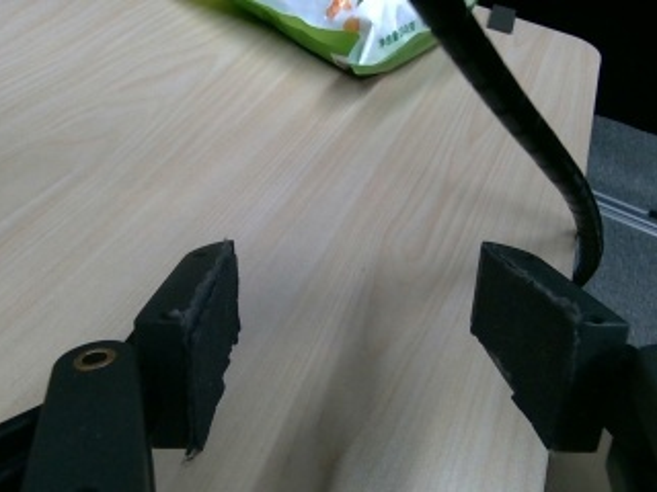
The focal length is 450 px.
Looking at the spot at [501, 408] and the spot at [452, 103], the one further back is the spot at [452, 103].
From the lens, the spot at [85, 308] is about 16.5 centimetres away.
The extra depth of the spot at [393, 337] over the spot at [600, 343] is 10.5 centimetres.
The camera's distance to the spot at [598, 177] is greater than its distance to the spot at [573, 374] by 120.1 centimetres.
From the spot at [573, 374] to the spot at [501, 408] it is 10.2 centimetres.
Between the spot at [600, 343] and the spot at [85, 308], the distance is 16.4 centimetres.
